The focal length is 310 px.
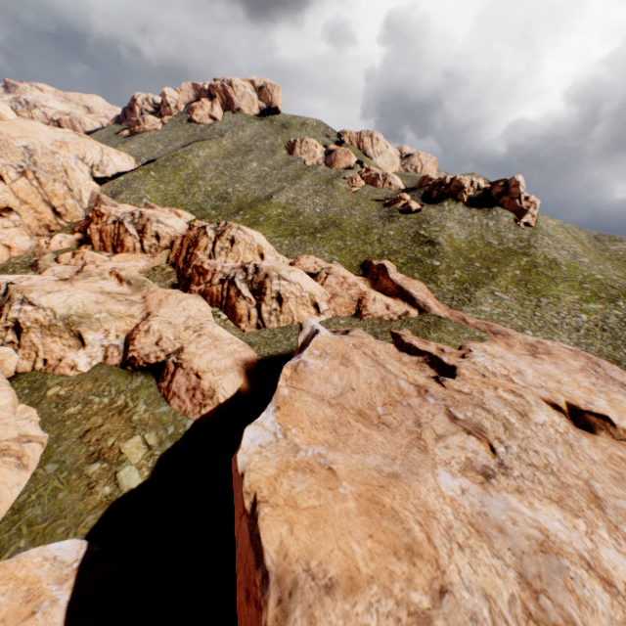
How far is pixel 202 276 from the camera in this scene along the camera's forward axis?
4284 centimetres

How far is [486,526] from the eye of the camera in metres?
13.8

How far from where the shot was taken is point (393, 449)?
56.3 ft

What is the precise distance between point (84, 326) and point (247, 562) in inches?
1243

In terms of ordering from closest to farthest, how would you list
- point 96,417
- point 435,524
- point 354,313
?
point 435,524 → point 96,417 → point 354,313

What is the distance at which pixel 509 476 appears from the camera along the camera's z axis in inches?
630

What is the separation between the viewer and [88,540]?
18.6 m

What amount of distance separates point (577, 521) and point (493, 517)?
169 inches

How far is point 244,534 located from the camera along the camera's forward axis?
11.5 m

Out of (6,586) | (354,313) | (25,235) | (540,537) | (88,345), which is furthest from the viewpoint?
(25,235)

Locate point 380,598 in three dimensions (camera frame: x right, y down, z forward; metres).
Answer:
(2.14, 8.97, 9.85)

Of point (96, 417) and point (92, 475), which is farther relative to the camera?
point (96, 417)

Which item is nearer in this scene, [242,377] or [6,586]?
[6,586]

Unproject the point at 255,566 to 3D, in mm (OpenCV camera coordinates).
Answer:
(-1871, 8299, 10234)

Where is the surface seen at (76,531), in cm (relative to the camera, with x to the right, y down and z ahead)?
(-1437, 1330, 1905)

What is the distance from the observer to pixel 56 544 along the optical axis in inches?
683

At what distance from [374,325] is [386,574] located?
29384 mm

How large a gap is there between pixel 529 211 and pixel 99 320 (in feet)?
256

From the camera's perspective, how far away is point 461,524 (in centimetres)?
1341

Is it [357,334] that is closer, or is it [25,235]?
[357,334]

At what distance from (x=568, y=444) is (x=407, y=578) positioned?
1520 centimetres

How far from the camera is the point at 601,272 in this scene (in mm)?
52594

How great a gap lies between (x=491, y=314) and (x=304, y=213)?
157ft
